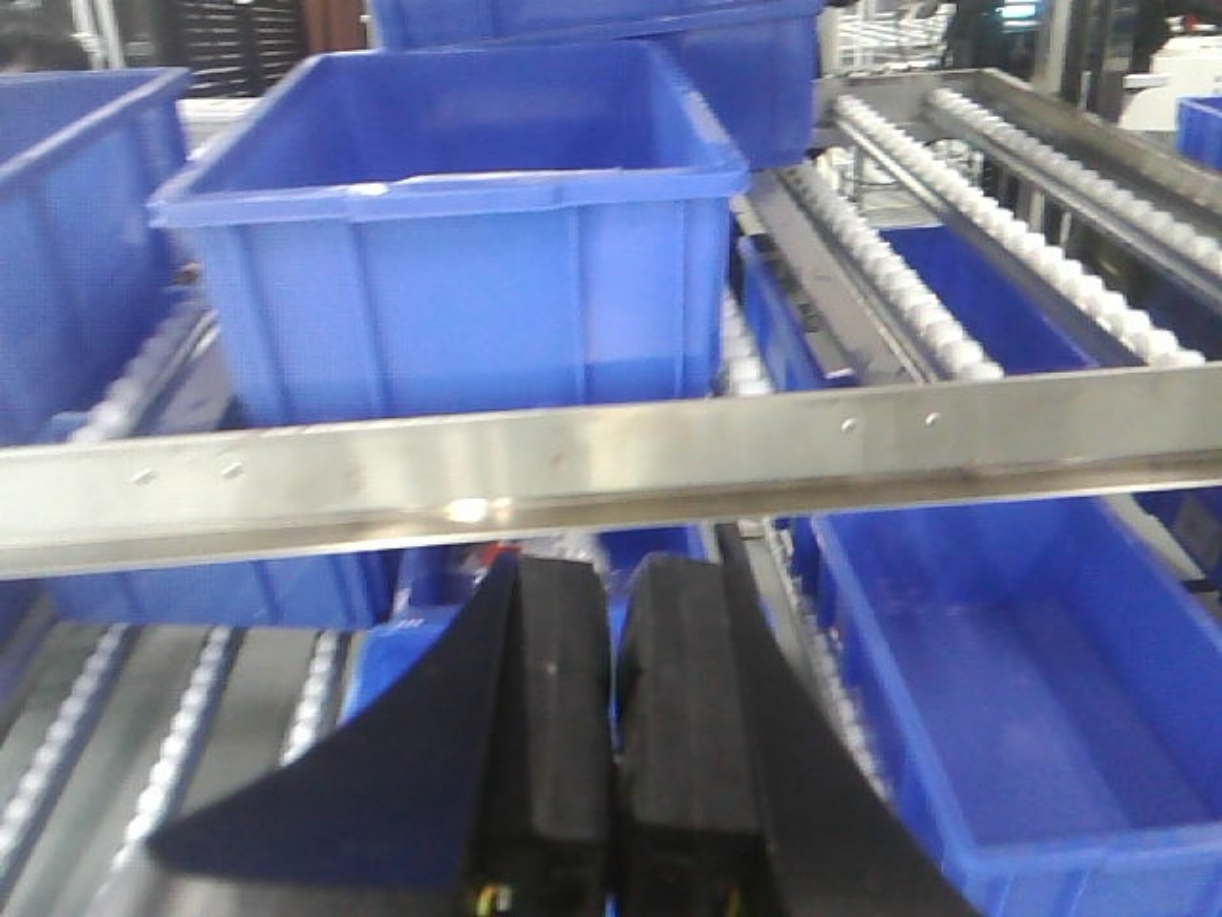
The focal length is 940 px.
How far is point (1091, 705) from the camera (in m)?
1.117
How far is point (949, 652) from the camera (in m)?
1.205
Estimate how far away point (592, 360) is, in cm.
64.7
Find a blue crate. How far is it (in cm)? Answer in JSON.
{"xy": [434, 230], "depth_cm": 58.9}
